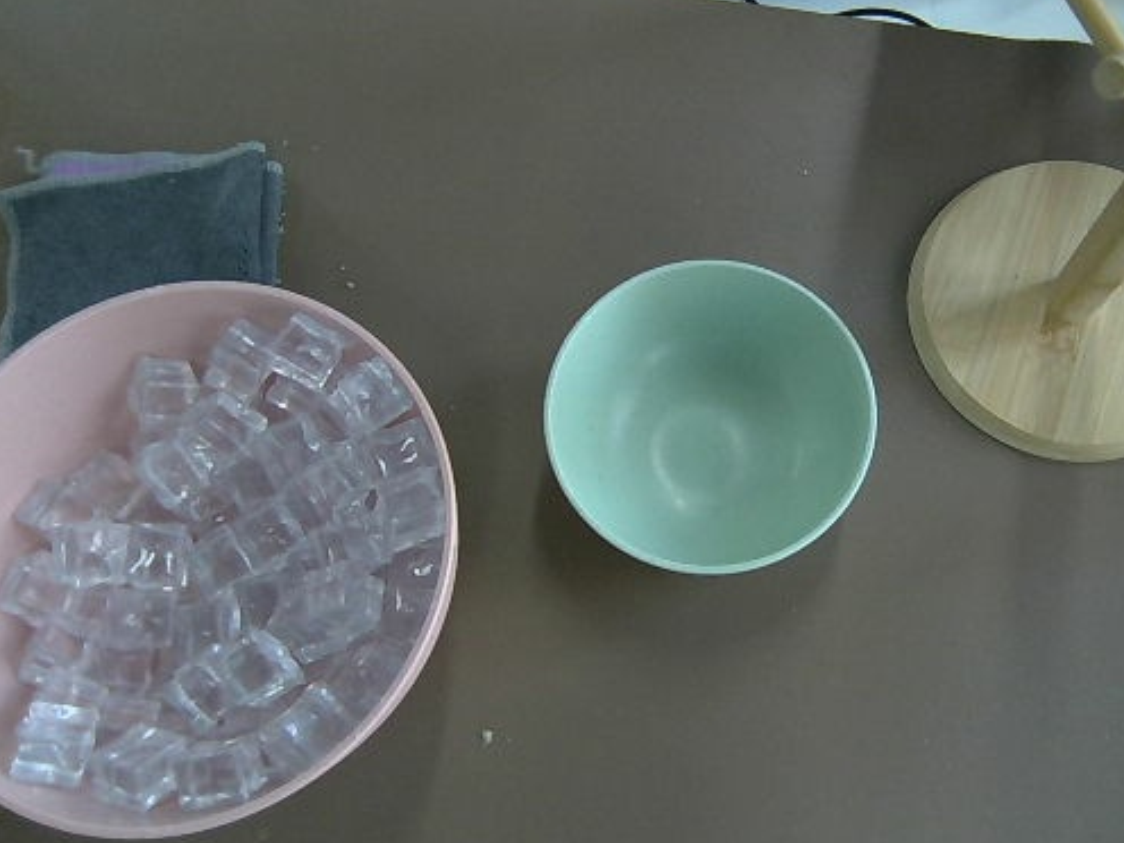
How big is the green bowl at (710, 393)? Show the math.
Real size: about 13.4 cm
Edges: (545, 416), (875, 416)
Size in the image = 875 - 545 = 330 px
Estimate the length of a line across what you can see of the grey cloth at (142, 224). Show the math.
Real size: about 13.2 cm
Edges: (9, 261), (283, 186)
Size in the image = sqrt((283 - 9)^2 + (261 - 186)^2) = 284 px
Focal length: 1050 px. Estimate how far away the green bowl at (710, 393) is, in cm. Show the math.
Depth = focal length * real size / size in the image = 1050 * 13.4 / 330 = 42.6 cm
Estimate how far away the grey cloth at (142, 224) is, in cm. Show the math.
Depth = focal length * real size / size in the image = 1050 * 13.2 / 284 = 48.8 cm
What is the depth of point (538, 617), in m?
0.455
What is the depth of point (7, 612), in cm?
40.3
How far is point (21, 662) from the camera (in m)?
0.402
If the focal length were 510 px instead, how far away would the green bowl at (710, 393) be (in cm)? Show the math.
Depth = focal length * real size / size in the image = 510 * 13.4 / 330 = 20.7 cm
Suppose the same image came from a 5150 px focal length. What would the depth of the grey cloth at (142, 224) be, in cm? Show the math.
Depth = focal length * real size / size in the image = 5150 * 13.2 / 284 = 239.4 cm
